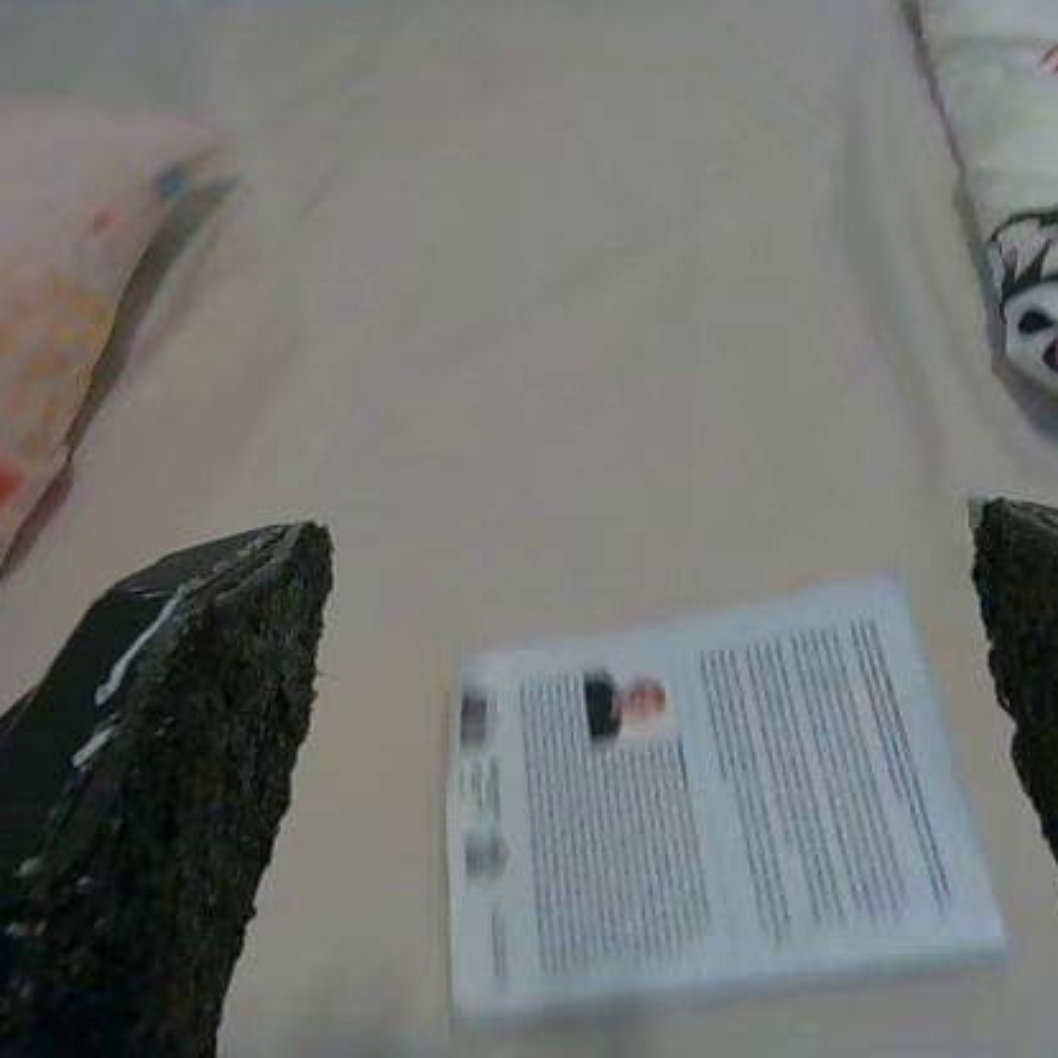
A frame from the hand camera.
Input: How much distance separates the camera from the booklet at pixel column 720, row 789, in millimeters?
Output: 406 millimeters
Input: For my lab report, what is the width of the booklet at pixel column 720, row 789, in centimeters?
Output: 19.2 centimeters
